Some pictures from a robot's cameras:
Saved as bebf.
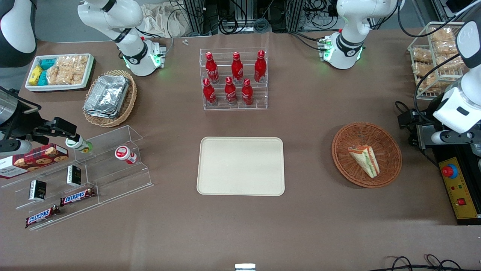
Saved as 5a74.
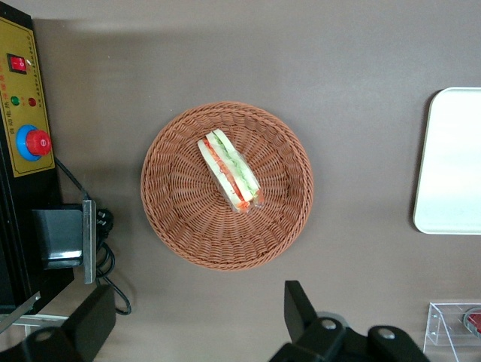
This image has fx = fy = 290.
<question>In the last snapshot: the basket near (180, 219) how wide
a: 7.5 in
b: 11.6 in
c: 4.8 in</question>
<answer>b</answer>
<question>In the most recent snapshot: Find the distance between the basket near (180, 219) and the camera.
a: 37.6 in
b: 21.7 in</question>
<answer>b</answer>
